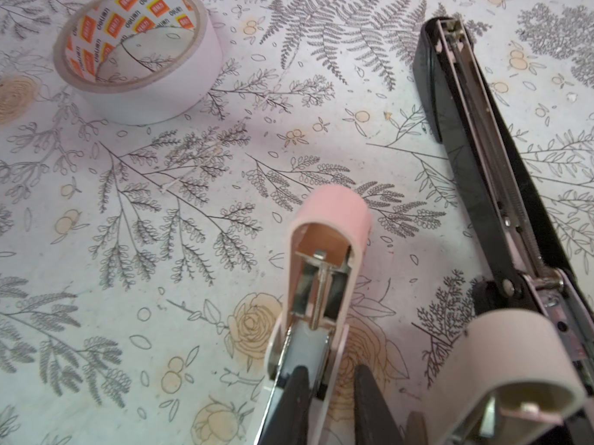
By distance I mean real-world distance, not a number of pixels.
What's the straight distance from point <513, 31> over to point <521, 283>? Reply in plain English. The segment joining point <513, 31> and point <521, 283> has a length of 176 millimeters.
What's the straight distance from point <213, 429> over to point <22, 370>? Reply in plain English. The segment joining point <213, 429> and point <22, 370> has a length of 92 millimeters.
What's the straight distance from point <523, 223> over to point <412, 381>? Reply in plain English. The segment joining point <523, 223> and point <412, 381> has a length of 78 millimeters.
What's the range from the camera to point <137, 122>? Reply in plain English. In this image, the depth of point <137, 122> is roughly 188 millimeters.
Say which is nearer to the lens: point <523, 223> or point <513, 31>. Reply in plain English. Of point <523, 223> and point <513, 31>, the one in front from the camera's view is point <523, 223>.
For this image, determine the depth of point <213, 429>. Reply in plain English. Along the camera's viewing axis, point <213, 429> is 126 millimeters out.
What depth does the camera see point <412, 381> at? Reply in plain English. The z-distance from the camera to point <412, 381> is 120 millimeters.
